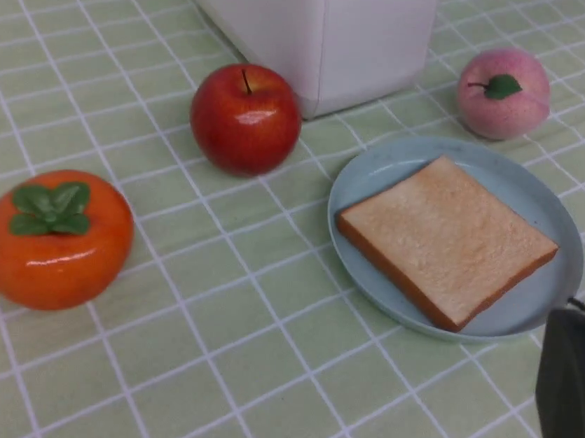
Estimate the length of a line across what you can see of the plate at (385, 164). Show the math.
Physical size ≈ 18.3 cm
Opposite edges: (338, 176), (565, 302)
Size in the image = √((565 − 338)² + (302 − 176)²) = 260 px
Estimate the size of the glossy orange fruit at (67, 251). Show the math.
Physical size ≈ 7.7 cm
Opposite edges: (8, 192), (105, 288)
Size in the image = √((105 − 8)² + (288 − 192)²) = 136 px
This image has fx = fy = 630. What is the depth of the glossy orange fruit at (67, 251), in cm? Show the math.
Distance = focal length × physical size / size in the image = 630 × 7.7 / 136 = 35.7 cm
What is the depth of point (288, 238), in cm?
44.3
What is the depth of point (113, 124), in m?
0.499
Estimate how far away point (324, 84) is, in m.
0.484
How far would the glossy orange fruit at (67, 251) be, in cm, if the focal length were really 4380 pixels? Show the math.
Distance = focal length × physical size / size in the image = 4380 × 7.7 / 136 = 248.0 cm
